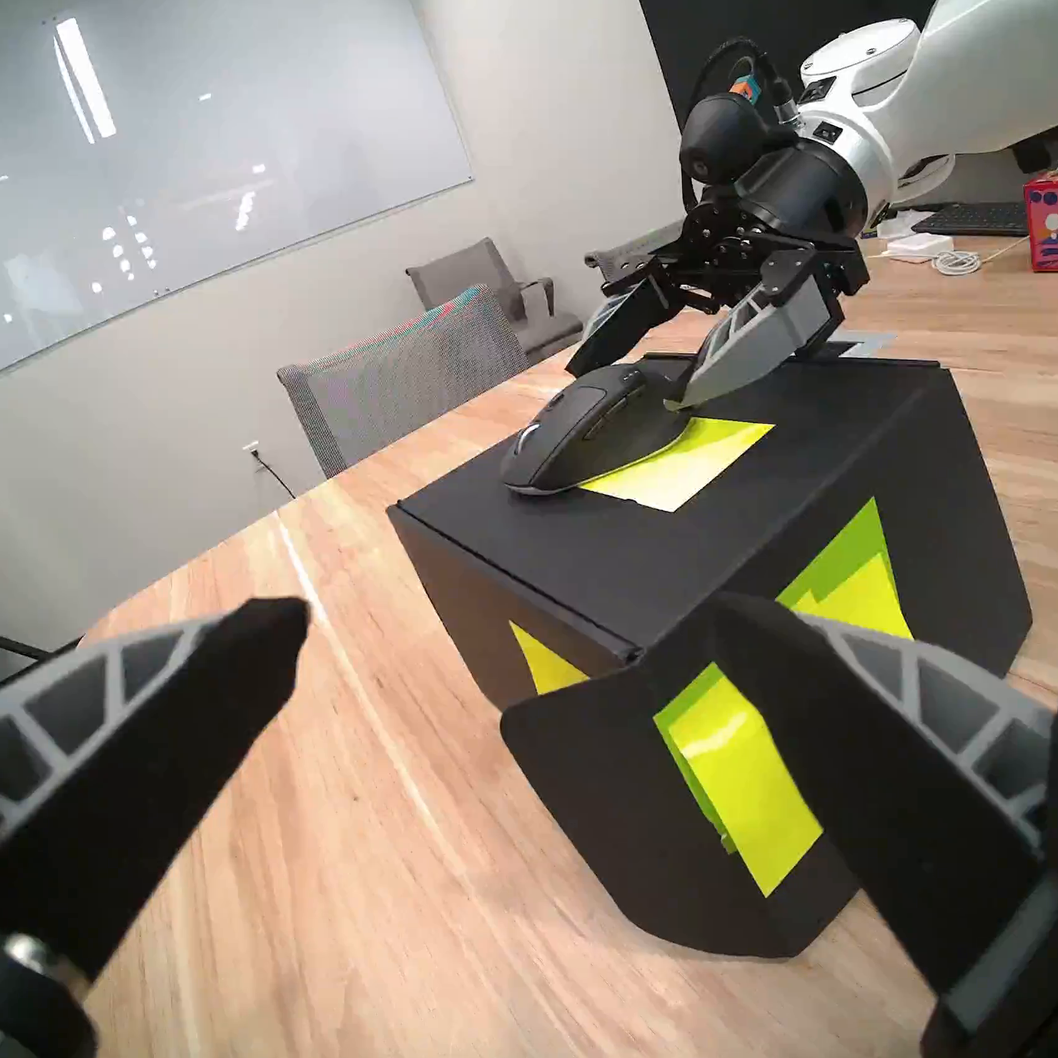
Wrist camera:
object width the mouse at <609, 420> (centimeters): 4.9
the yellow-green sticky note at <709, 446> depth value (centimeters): 28.4
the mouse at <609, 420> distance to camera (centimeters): 29.2
